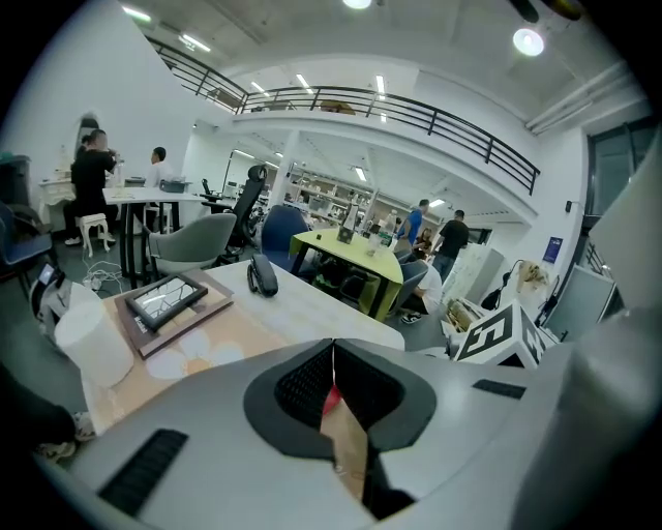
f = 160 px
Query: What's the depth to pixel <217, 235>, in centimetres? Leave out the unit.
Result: 64.5
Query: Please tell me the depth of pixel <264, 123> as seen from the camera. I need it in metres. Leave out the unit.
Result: 2.833
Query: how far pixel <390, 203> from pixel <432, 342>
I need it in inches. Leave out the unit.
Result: 165.6
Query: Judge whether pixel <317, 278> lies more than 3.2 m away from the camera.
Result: no
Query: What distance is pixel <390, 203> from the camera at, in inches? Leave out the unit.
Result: 181.1
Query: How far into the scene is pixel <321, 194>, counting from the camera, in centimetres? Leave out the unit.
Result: 317.8
